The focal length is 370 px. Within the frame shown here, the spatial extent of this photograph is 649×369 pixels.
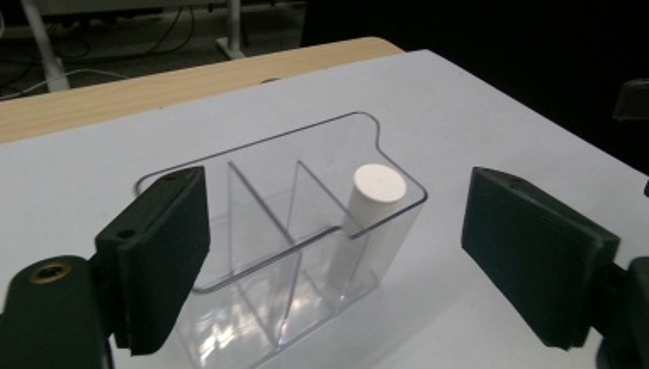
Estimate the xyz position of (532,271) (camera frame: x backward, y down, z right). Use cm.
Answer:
(-8.2, 1.9, 4.6)

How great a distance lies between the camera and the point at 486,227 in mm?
95

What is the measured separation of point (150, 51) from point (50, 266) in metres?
1.83

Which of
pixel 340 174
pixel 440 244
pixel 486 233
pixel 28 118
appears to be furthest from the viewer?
pixel 28 118

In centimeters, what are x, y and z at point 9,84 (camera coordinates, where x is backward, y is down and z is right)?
(-133.0, -37.4, -117.6)

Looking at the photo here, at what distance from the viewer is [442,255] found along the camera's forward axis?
277 mm

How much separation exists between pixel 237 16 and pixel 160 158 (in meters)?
1.49

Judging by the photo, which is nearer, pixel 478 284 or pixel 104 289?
pixel 104 289

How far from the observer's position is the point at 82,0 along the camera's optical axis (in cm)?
129.8

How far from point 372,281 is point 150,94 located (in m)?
0.32

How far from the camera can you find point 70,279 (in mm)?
60

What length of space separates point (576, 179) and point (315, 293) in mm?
331

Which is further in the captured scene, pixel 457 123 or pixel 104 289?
pixel 457 123

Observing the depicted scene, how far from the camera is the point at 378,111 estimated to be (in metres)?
0.40

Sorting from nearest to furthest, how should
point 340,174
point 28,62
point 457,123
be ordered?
point 340,174
point 457,123
point 28,62

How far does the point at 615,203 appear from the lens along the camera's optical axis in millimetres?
360

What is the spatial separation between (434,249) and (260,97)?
22.9 centimetres

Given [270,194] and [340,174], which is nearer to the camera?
[270,194]

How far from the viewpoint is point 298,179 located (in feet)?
0.68

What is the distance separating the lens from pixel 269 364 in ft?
0.66

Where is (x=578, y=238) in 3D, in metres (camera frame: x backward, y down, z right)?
(-0.072, 0.010, 0.049)

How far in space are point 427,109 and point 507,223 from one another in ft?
1.17

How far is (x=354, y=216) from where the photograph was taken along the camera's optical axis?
0.19m
